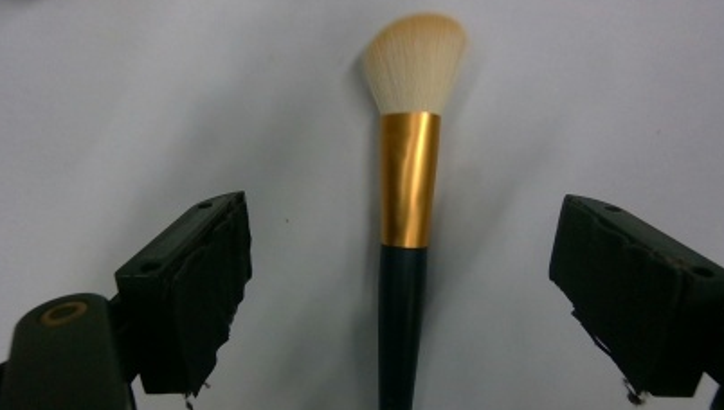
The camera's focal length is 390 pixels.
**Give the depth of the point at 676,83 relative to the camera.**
~143 millimetres

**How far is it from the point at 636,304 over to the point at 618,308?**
~5 millimetres

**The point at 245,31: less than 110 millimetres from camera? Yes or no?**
No

